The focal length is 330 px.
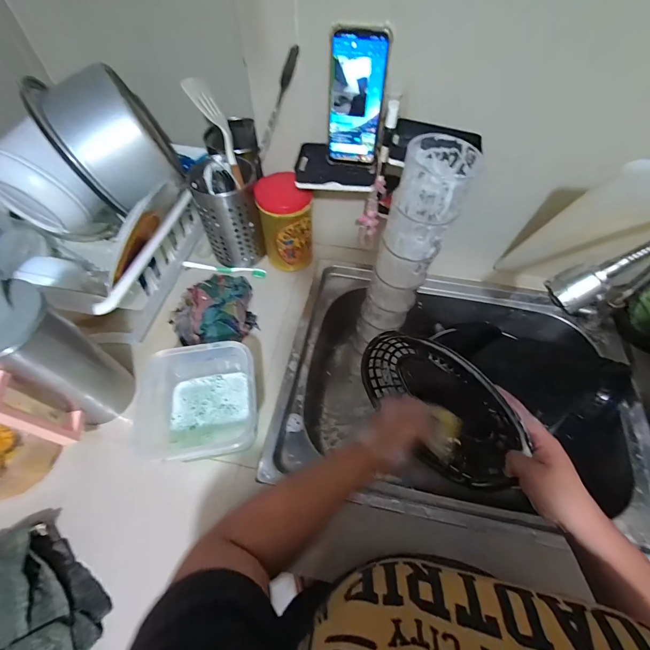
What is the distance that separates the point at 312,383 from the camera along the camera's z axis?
2.275ft

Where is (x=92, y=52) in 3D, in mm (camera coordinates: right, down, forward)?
(-520, -610, 730)

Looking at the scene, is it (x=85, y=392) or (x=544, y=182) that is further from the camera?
(x=544, y=182)

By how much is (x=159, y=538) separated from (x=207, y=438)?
0.216 m

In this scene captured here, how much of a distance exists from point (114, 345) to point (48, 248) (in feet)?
0.838

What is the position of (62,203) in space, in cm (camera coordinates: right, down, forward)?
(-39.4, -18.3, 48.9)

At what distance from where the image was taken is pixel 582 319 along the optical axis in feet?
2.055

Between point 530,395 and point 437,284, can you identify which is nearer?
point 530,395

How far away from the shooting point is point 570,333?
646 millimetres

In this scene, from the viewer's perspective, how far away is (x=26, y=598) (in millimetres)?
362

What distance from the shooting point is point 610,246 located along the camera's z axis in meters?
0.494

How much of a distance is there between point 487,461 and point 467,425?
48 millimetres

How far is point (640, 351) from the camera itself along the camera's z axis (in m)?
0.571

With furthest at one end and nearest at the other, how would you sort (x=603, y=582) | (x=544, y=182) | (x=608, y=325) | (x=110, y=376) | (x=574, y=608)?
1. (x=608, y=325)
2. (x=544, y=182)
3. (x=110, y=376)
4. (x=603, y=582)
5. (x=574, y=608)

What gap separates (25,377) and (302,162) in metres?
0.482

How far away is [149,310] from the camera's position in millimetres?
604

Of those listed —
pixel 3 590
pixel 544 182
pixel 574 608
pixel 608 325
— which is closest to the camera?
pixel 574 608

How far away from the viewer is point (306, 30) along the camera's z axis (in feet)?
1.405

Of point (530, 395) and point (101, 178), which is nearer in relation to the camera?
point (101, 178)

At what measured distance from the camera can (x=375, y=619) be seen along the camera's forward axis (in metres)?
0.189

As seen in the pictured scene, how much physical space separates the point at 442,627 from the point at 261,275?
0.591m

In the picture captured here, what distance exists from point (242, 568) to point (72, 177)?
0.566 m

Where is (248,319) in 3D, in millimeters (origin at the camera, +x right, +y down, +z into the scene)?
(-141, -9, 601)
